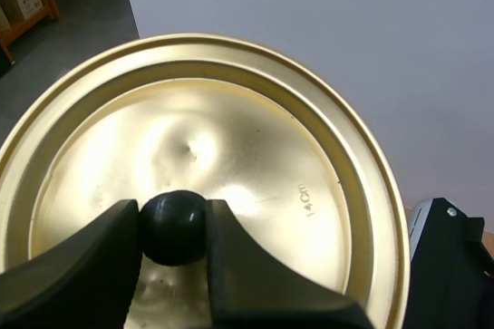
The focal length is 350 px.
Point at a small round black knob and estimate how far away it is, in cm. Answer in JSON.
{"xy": [172, 227], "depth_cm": 11.8}
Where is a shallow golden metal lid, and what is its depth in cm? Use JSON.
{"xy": [213, 116], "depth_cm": 15.1}
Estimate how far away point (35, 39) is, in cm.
226.0
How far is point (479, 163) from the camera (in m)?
0.422
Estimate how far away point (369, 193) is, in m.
0.133
